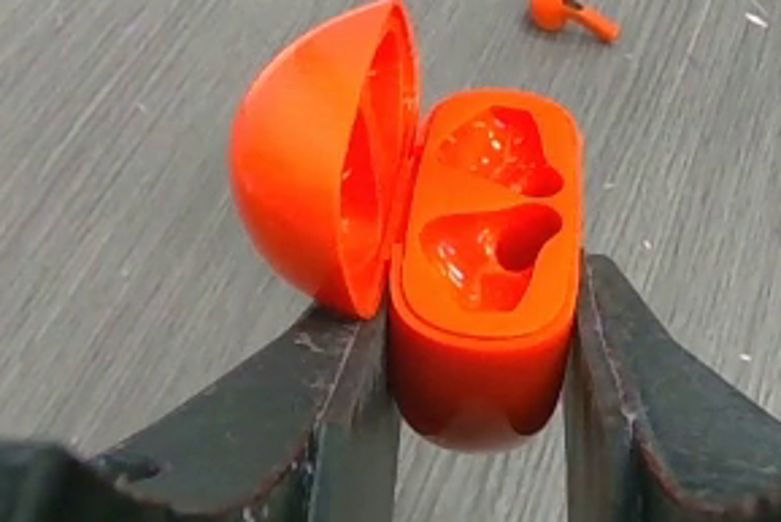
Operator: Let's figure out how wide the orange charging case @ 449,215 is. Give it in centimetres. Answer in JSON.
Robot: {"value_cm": 4.6}
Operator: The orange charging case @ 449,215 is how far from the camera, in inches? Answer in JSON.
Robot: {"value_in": 4.8}
